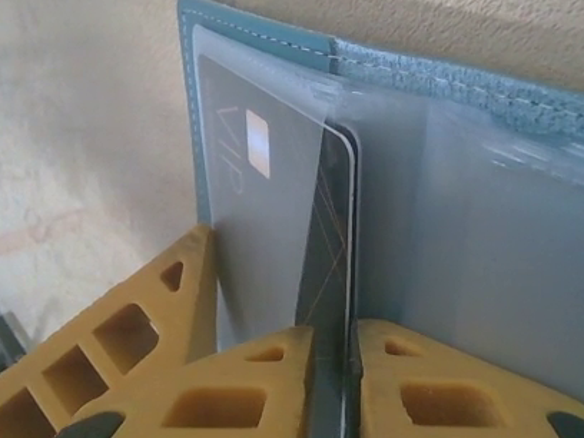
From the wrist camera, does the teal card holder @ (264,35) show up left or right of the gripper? The teal card holder @ (264,35)? left.
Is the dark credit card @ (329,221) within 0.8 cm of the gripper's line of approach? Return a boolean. False
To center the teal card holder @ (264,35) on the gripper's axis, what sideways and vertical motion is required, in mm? Move the gripper 14 mm to the left and 43 mm up.
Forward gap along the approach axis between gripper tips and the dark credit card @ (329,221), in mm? Estimated 9 mm.
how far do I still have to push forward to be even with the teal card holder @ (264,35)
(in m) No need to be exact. Roughly 0.04 m.
